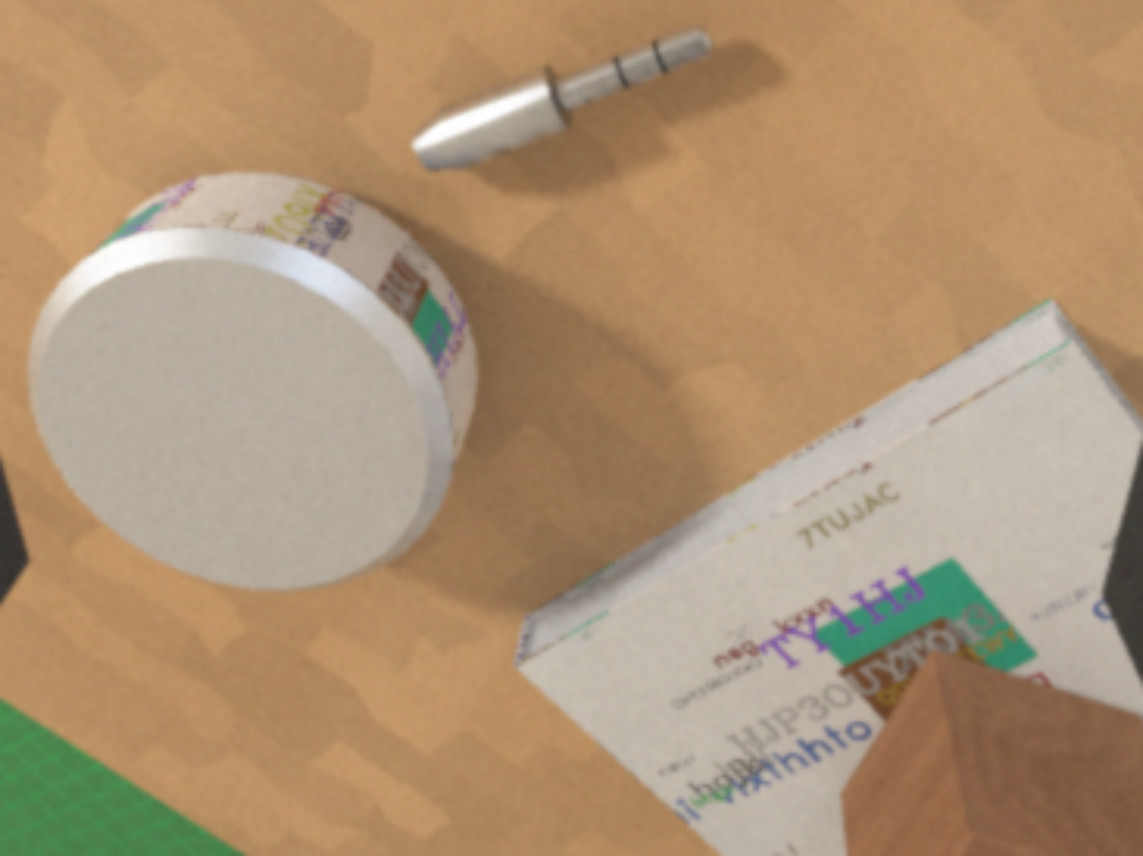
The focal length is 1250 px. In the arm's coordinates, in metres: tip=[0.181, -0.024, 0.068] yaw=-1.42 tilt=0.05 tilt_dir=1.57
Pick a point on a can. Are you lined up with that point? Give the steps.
Can: pixel (257, 382)
Going straight down, the gripper lands at: (646, 45)
Error right in the image ≈ -0.071 m
Error up in the image ≈ -0.059 m
Image right, in the arm's axes = (cos(yaw), sin(yaw)) = (cos(-1.42), sin(-1.42)) = (0.150, -0.989)
Image up, in the arm's axes = (-sin(yaw), cos(yaw)) = (0.989, 0.150)
Move = error right * image right + error up * image up = -0.071 * (0.150, -0.989) + (-0.059) * (0.989, 0.150) = (-0.069, 0.061) m
Goal = tip + move = (0.181, -0.024) + (-0.069, 0.061) = (0.112, 0.037) m
Length of the move = sqrt((-0.069)^2 + 0.061^2) = 0.092 m
Lined up (within 0.02 m)? 0.092 >= 0.02, so no
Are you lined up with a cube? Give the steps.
Cube: pixel (1013, 851)
Going straight down, the gripper lands at: (646, 45)
Error right in the image ≈ 0.075 m
Error up in the image ≈ -0.133 m
Image right, in the arm's axes = (cos(yaw), sin(yaw)) = (cos(-1.42), sin(-1.42)) = (0.150, -0.989)
Image up, in the arm's axes = (-sin(yaw), cos(yaw)) = (0.989, 0.150)
Move = error right * image right + error up * image up = 0.075 * (0.150, -0.989) + (-0.133) * (0.989, 0.150) = (-0.120, -0.094) m
Goal = tip + move = (0.181, -0.024) + (-0.120, -0.094) = (0.061, -0.118) m
Length of the move = sqrt((-0.120)^2 + (-0.094)^2) = 0.152 m
Lined up (within 0.02 m)? 0.152 >= 0.02, so no
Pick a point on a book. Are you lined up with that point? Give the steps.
Book: pixel (838, 626)
Going straight down, the gripper lands at: (646, 45)
Error right in the image ≈ 0.046 m
Error up in the image ≈ -0.125 m
Image right, in the arm's axes = (cos(yaw), sin(yaw)) = (cos(-1.42), sin(-1.42)) = (0.150, -0.989)
Image up, in the arm's axes = (-sin(yaw), cos(yaw)) = (0.989, 0.150)
Move = error right * image right + error up * image up = 0.046 * (0.150, -0.989) + (-0.125) * (0.989, 0.150) = (-0.117, -0.064) m
Goal = tip + move = (0.181, -0.024) + (-0.117, -0.064) = (0.064, -0.088) m
Length of the move = sqrt((-0.117)^2 + (-0.064)^2) = 0.133 m
Lined up (within 0.02 m)? 0.133 >= 0.02, so no
